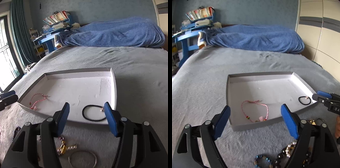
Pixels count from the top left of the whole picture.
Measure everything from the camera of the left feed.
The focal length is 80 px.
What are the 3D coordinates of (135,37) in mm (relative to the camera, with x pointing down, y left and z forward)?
(-477, -519, 576)

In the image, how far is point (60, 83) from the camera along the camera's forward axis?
29.6 centimetres

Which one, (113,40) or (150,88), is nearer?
(150,88)

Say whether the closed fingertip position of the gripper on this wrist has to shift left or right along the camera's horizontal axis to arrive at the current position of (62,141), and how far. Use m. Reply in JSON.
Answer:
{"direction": "left", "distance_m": 0.045}

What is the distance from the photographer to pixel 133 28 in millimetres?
589

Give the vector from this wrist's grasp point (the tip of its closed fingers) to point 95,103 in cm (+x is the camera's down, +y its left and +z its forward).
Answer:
(0.9, -2.3, 6.0)

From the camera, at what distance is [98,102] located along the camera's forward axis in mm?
188

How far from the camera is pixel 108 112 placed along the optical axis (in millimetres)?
92

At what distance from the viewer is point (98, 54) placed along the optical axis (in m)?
0.502

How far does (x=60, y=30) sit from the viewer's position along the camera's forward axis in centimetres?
111.6

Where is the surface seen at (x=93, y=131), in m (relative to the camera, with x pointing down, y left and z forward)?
(0.091, -0.019, 0.134)

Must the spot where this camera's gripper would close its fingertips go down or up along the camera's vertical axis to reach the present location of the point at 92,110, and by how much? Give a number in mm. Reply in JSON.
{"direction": "down", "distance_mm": 23}

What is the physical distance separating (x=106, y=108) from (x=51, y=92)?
0.715 ft

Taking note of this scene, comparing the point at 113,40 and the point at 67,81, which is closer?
the point at 67,81

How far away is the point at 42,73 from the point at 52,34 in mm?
1250

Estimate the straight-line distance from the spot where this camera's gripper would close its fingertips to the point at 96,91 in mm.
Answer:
99

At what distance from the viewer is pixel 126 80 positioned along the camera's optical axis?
240mm

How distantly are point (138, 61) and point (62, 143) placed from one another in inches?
18.16

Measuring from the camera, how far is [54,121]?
0.072 metres

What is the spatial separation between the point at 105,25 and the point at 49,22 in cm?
129.5

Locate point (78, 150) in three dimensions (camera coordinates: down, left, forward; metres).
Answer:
(0.120, 0.011, 0.106)

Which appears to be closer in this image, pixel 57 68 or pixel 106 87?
pixel 106 87

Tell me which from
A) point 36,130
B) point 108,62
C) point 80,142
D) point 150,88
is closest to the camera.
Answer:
point 36,130

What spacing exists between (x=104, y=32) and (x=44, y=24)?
1.761m

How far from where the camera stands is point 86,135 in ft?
0.426

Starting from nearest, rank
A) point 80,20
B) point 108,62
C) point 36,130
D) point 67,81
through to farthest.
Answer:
point 36,130, point 67,81, point 108,62, point 80,20

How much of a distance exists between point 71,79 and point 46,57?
20.86 inches
